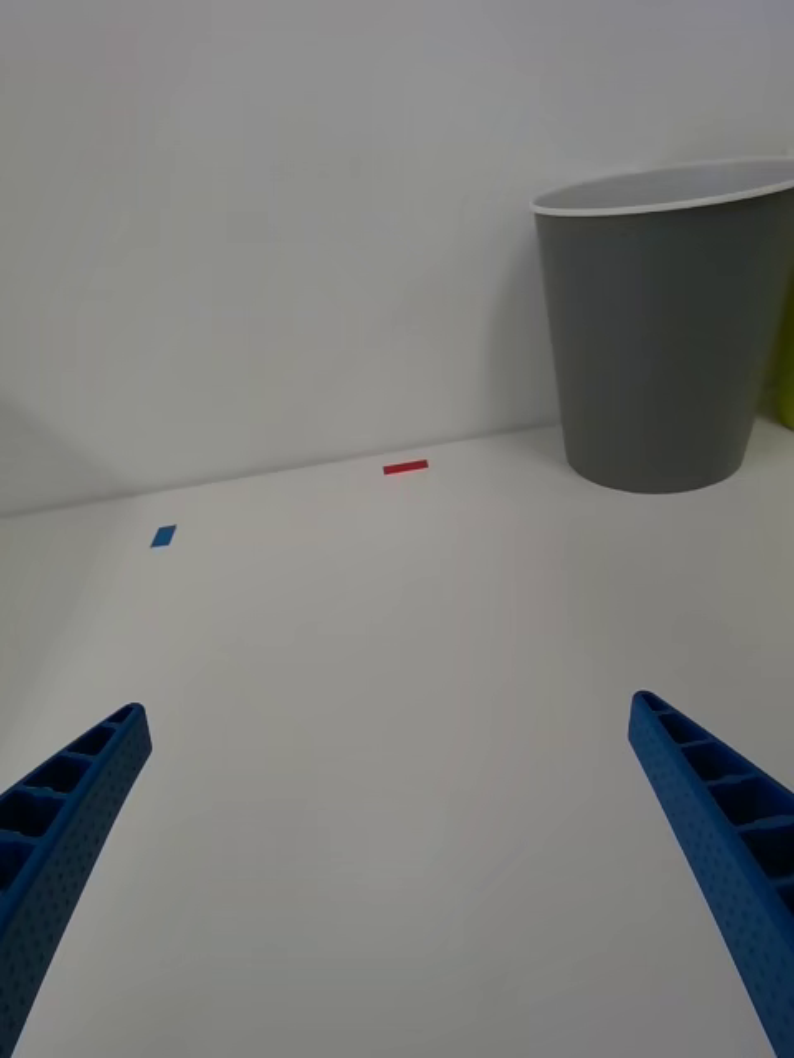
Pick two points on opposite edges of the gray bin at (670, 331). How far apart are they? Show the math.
Real size ≈ 28.0 cm
Edges: (661, 169), (702, 488)
Size in the image = √((702 - 661)² + (488 - 169)²) = 322 px
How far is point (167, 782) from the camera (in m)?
0.362
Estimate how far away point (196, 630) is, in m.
0.477
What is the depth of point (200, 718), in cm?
40.0
